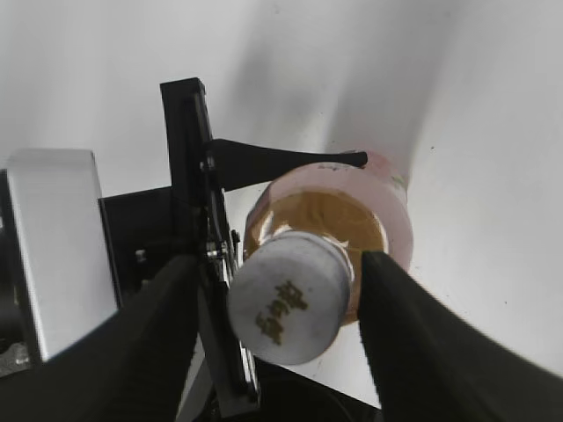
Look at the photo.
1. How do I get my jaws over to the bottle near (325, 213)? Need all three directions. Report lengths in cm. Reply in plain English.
1.6 cm to the right, 0.7 cm up and 3.0 cm forward to reach the bottle near (325, 213).
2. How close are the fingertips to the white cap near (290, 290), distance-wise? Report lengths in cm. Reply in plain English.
Estimated at 1.5 cm.
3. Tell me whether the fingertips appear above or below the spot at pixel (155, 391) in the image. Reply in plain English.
The fingertips appear above the spot at pixel (155, 391) in the image.
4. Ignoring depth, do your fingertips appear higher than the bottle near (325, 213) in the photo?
No.
